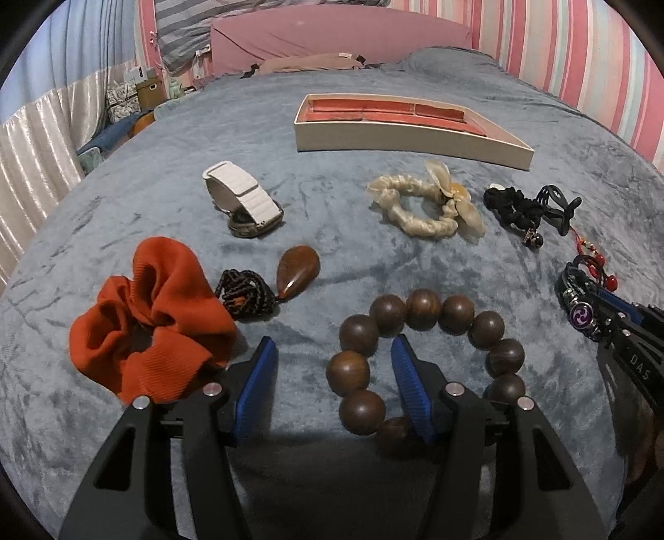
Give me the direct distance from the spot at 238,280 to the spot at 477,299.
(a) 0.072 metres (b) 0.139 metres
-> b
what is distance of the spot at 217,406 to the camera
(a) 0.268 metres (b) 0.134 metres (c) 0.538 metres (d) 0.067 metres
-> d
Would the spot at 290,352 be more than 0.2 metres from the camera in this shot?
(a) No (b) Yes
-> a
